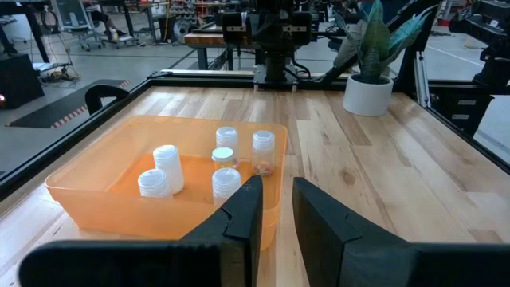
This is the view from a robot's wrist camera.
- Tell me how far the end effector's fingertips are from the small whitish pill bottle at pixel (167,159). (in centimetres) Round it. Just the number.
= 25
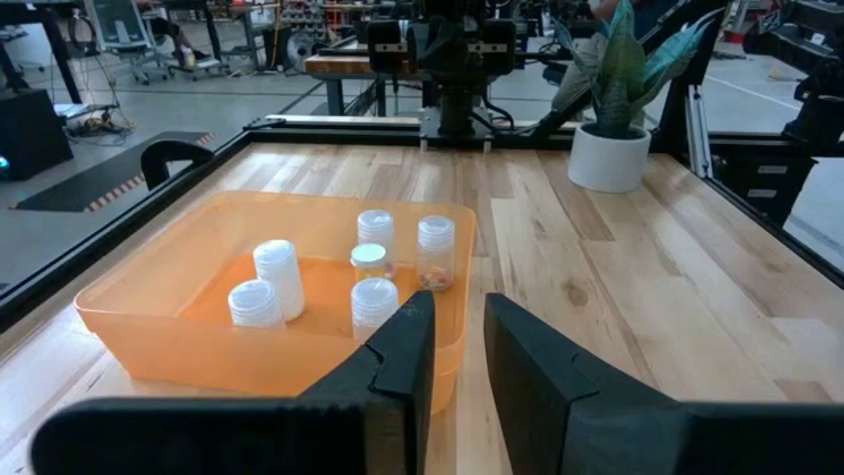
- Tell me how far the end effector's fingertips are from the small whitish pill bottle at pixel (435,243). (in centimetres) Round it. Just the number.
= 26
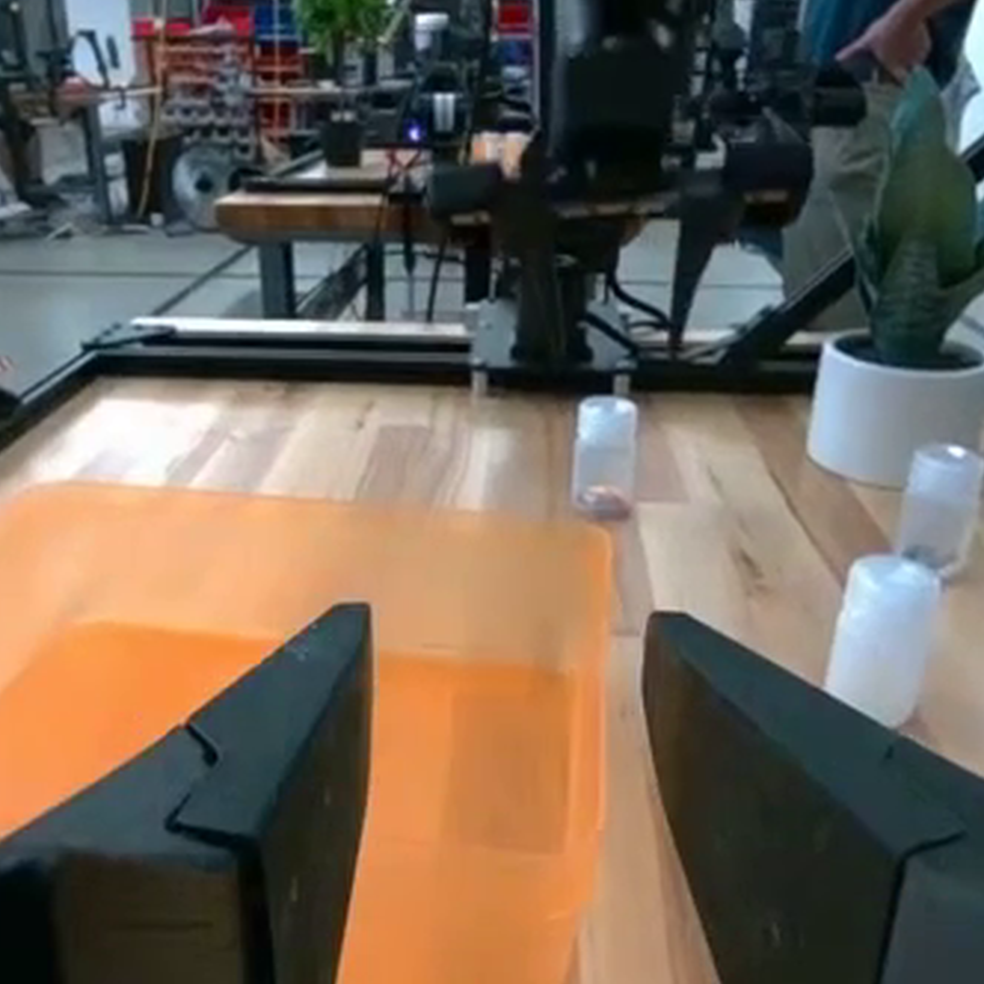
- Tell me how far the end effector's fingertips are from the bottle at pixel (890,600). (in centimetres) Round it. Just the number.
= 29
